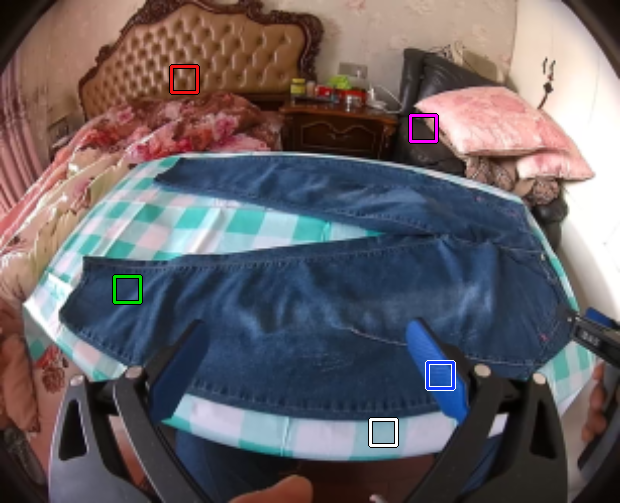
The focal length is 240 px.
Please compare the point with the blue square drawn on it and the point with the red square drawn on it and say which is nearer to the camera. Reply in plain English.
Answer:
I'd say the point with the blue square drawn on it.
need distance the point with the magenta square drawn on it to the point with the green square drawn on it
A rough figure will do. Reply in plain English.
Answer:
The distance is about 115 centimetres.
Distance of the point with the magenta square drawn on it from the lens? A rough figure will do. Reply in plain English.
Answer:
It's 86 centimetres away.
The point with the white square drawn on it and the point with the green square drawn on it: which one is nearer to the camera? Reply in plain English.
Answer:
The point with the white square drawn on it is nearer.
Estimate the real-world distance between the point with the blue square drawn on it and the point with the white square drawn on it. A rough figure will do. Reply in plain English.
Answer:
Estimated: 17 centimetres.
